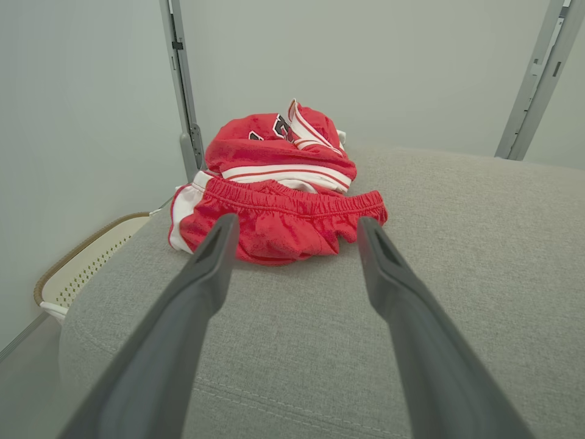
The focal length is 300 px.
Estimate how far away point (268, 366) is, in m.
0.22
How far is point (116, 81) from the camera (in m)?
0.65
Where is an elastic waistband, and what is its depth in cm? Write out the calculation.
Location: (287, 200)
Opposite edges: (204, 189), (384, 207)
Span in pixels = √((384 − 204)² + (207 − 189)²) = 181 px
Physical span ≈ 17.7 cm
Depth = focal length × physical span / span in pixels = 300 × 17.7 / 181 = 29.3 cm
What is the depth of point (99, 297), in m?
0.28
